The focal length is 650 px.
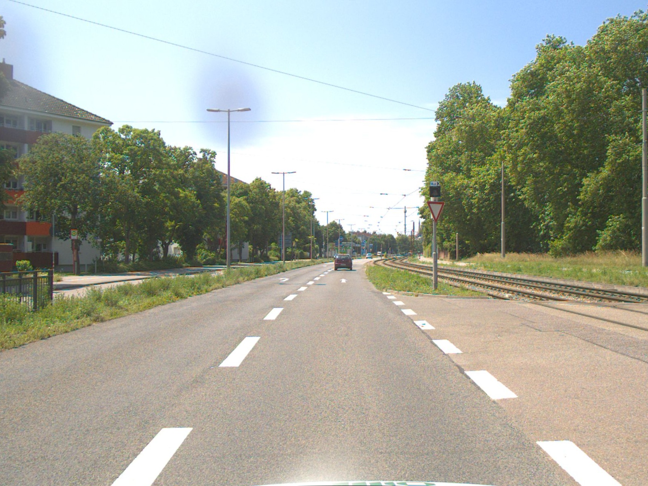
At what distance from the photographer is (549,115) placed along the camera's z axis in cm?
5927

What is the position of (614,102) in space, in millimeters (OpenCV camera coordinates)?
(25337, -11662, 56061)

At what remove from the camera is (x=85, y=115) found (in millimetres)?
66492

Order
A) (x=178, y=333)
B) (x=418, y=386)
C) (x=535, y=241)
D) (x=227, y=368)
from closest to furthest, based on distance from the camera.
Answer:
(x=418, y=386), (x=227, y=368), (x=178, y=333), (x=535, y=241)

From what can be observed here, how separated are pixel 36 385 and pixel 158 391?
62.6 inches

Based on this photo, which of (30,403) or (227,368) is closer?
(30,403)

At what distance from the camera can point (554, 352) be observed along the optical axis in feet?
29.6

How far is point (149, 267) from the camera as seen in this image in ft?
203

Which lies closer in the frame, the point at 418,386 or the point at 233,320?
the point at 418,386

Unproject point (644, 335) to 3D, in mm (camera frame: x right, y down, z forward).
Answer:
(5274, 1444, 10589)

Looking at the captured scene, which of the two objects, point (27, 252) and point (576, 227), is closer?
point (576, 227)

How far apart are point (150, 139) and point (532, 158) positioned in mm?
33704

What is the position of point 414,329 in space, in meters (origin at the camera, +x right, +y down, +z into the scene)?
(1.81, 1.63, 12.94)

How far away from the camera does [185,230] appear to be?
75624mm

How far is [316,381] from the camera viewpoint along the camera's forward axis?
25.1 ft

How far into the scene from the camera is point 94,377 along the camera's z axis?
810cm

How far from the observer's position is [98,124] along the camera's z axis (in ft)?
217

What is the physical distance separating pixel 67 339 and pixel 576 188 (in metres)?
54.0

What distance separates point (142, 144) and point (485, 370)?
51841 mm

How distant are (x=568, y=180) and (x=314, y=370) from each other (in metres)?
56.5

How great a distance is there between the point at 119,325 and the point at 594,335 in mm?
9552

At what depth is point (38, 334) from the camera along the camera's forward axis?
11.7m

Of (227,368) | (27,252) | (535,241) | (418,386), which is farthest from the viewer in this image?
(535,241)
